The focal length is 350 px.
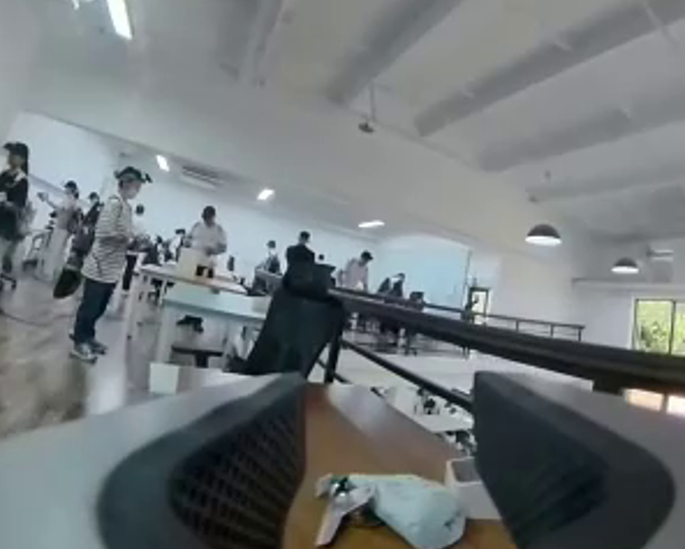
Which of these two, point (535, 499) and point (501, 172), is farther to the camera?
point (501, 172)

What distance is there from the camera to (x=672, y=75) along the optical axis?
2.266 m

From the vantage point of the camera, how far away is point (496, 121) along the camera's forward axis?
13.402 feet

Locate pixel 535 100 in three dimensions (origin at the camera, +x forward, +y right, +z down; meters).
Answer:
(3.449, 2.329, -2.045)

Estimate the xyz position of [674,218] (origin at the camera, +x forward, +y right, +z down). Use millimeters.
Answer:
(4032, 5201, -638)

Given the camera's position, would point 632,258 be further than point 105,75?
Yes

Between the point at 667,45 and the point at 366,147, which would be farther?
the point at 366,147

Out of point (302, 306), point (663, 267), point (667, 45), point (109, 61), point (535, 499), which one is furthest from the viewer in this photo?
point (663, 267)

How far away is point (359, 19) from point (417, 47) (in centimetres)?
65.9

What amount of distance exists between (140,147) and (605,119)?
593.8 cm

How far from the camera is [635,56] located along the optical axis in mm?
2257

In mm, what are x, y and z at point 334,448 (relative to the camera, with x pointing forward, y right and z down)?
(699, -21, 354)

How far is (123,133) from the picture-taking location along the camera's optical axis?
371.1 cm

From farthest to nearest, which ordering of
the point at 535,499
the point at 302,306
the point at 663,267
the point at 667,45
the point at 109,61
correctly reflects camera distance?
the point at 663,267
the point at 109,61
the point at 667,45
the point at 302,306
the point at 535,499

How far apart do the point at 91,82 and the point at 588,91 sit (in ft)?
19.592

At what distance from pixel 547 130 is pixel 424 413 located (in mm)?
4546

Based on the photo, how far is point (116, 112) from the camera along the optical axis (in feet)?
11.894

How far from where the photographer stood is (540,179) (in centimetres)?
488.6

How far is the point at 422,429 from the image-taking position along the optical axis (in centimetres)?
86.3

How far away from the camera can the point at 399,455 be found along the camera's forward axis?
0.703 meters

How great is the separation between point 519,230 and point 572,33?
388.6 centimetres

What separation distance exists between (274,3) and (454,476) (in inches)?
136.18

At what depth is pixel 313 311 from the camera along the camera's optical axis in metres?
1.600
